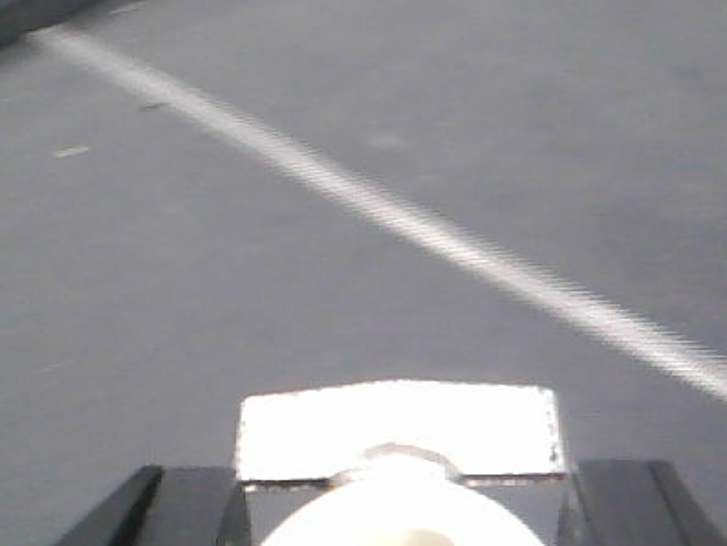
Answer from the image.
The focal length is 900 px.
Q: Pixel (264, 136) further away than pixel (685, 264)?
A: yes
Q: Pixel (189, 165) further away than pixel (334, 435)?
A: yes
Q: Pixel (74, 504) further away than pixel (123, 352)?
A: no
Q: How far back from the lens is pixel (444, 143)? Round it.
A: 0.78 metres
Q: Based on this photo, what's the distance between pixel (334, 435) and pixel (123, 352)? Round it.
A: 0.49 metres
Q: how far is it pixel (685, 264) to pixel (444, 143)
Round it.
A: 0.23 metres
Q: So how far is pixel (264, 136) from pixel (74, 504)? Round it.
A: 0.38 metres
